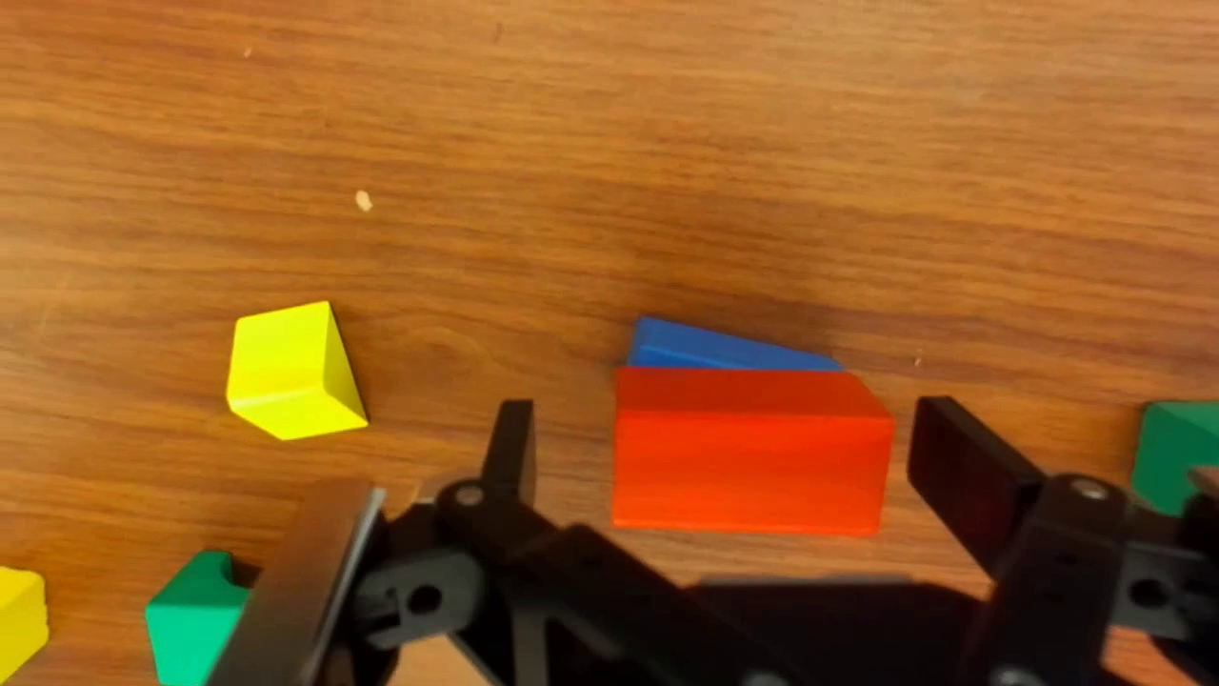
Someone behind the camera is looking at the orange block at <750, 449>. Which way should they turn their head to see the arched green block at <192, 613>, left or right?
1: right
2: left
2
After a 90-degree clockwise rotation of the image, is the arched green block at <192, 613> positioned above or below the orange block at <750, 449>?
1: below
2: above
2
